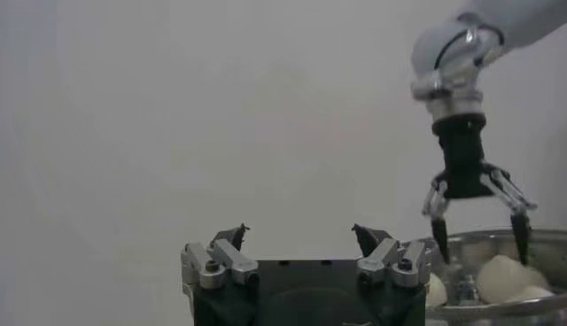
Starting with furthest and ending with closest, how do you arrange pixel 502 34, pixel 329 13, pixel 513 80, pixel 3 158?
pixel 513 80, pixel 329 13, pixel 3 158, pixel 502 34

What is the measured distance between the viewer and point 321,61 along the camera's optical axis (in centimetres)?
70.9

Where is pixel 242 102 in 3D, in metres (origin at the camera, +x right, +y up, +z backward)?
(-0.094, 0.149, -0.666)

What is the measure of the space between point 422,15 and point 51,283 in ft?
3.49

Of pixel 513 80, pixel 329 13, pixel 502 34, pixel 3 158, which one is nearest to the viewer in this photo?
pixel 502 34

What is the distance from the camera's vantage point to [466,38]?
1.184 ft

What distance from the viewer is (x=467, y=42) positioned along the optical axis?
0.36 metres

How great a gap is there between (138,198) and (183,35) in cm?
36.9

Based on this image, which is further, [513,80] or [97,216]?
[513,80]

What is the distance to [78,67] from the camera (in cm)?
60.2

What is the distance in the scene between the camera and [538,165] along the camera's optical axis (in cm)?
83.9

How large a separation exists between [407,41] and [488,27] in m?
0.42

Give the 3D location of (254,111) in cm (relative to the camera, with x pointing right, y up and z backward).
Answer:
(-6.6, 13.0, -67.1)

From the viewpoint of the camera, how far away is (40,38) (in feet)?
1.94

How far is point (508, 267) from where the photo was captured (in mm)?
384

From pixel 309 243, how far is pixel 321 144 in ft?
0.76

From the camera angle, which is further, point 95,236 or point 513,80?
point 513,80

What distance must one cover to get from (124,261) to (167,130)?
288 mm

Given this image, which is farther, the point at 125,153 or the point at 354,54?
the point at 354,54

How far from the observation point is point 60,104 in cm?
59.5

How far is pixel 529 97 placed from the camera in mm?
868

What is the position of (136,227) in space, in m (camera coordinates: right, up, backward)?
(-0.308, -0.125, -0.611)

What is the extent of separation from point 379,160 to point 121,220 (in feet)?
2.00
